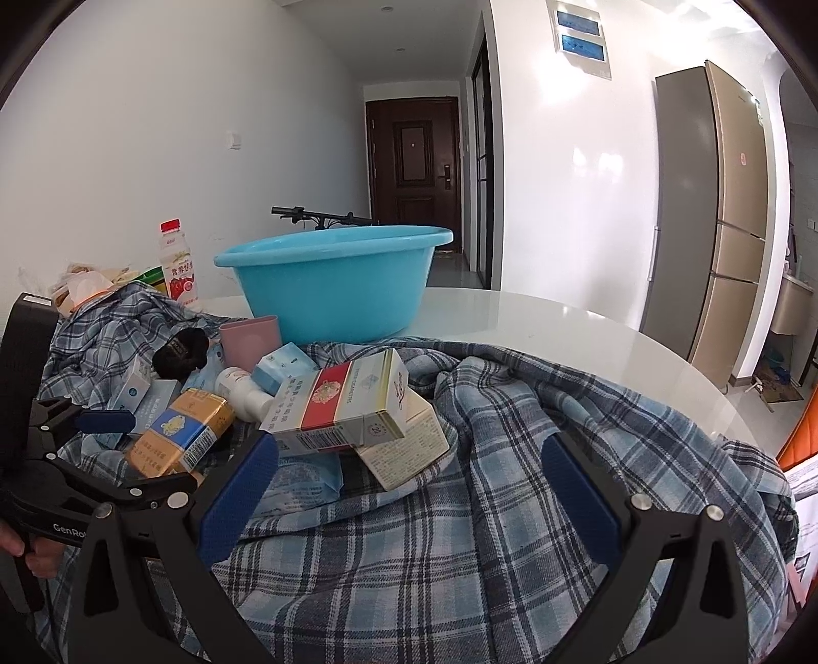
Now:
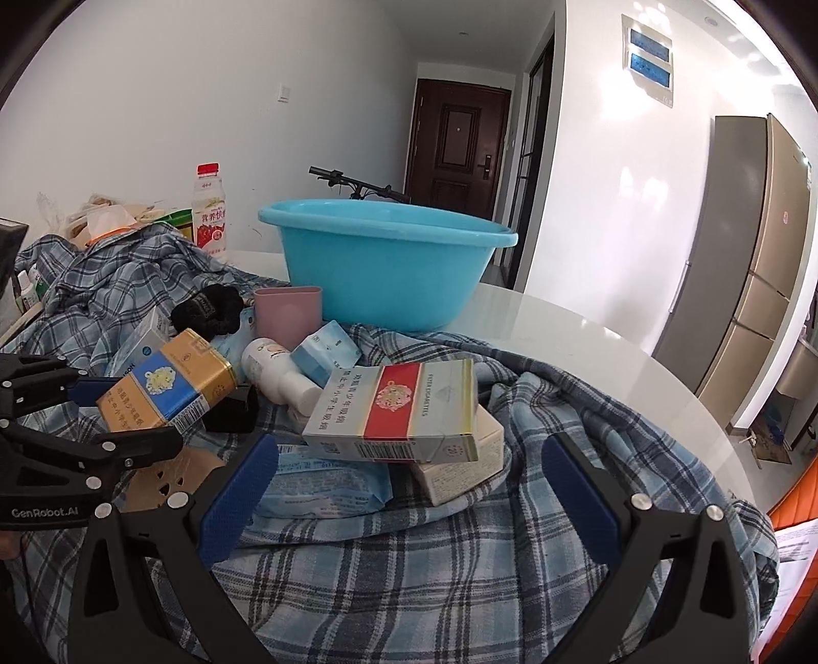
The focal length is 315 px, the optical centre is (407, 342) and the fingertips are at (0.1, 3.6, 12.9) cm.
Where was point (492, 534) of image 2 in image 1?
[446, 511]
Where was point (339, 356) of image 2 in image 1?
[295, 372]
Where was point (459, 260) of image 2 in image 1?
[399, 265]
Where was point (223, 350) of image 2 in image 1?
[199, 382]
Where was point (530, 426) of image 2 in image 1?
[476, 405]
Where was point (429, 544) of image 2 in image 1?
[385, 526]
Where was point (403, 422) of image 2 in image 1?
[332, 410]
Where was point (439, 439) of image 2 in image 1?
[359, 419]
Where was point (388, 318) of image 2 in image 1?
[345, 333]
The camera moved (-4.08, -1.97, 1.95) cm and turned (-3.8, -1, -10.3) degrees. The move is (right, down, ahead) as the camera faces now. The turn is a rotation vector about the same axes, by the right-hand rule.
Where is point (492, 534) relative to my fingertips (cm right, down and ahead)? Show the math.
Same point in image 1: (446, 511)
Lens distortion: too large to triangulate
Estimated depth: about 15.6 cm
Right of the camera: about 5.0 cm
Down from the camera: about 11.3 cm
From the fingertips = (right, down, depth) - fingertips = (5.0, 11.3, 15.6) - (0.1, 3.6, 12.9) = (4.9, 7.7, 2.7) cm
Between the fingers? no
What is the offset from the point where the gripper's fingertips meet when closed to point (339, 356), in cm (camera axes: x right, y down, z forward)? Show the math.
Same point in image 1: (295, 372)
Lens distortion: too large to triangulate
Estimated depth: about 23.6 cm
Right of the camera = (x - centre x) * depth / focal length = (339 - 407) * 23.6 / 315 = -5.1 cm
Down from the camera = (y - centre y) * depth / focal length = (356 - 342) * 23.6 / 315 = 1.0 cm
From the fingertips = (right, down, depth) - fingertips = (-5.1, 1.0, 23.6) - (0.1, 3.6, 12.9) = (-5.2, -2.6, 10.7) cm
Between the fingers? no
